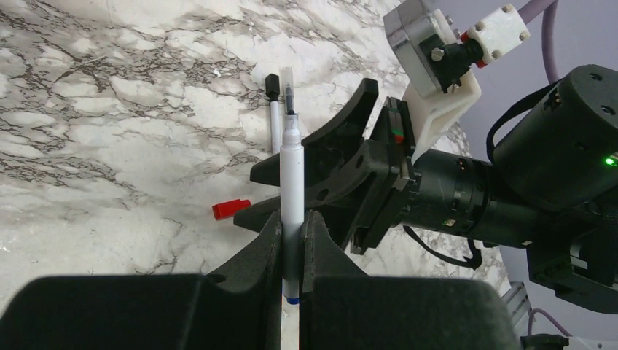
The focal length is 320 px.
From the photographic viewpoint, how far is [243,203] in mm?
292

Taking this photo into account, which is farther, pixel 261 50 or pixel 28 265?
pixel 261 50

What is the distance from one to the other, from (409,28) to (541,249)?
0.173 meters

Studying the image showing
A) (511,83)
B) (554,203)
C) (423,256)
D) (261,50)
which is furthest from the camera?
(511,83)

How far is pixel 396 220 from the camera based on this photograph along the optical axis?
0.677 ft

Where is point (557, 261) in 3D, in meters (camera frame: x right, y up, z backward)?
(0.155, -0.052, -0.198)

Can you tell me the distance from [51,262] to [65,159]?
69mm

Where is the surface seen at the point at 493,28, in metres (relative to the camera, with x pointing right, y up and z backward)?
(0.082, 0.068, -0.142)

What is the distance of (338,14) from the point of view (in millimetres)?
507

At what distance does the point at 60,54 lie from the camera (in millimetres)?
231

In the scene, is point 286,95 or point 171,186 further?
point 286,95

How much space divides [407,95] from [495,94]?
69.0cm

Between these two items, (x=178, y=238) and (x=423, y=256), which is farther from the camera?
(x=423, y=256)

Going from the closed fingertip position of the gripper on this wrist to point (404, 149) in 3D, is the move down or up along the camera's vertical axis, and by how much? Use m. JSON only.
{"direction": "up", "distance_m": 0.035}

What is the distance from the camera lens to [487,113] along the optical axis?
0.763m

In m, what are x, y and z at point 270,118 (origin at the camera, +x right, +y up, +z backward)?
(-0.046, 0.067, -0.349)

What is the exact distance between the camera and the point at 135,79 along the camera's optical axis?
0.864 ft

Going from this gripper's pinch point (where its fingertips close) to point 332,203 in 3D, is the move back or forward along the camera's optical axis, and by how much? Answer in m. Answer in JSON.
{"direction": "forward", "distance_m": 0.042}

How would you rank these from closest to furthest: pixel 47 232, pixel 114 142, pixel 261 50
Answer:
pixel 47 232 < pixel 114 142 < pixel 261 50

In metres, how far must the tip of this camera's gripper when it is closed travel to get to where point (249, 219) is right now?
0.085

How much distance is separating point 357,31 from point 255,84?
27.3 centimetres

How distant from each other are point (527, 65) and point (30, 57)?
0.853 meters

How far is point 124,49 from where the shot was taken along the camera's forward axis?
0.866ft

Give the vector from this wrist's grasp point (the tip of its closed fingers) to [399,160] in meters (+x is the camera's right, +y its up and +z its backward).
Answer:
(0.054, 0.028, -0.021)

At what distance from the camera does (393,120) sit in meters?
0.187

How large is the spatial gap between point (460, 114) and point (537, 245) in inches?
4.71

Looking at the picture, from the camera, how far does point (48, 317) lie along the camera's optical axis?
0.031 metres
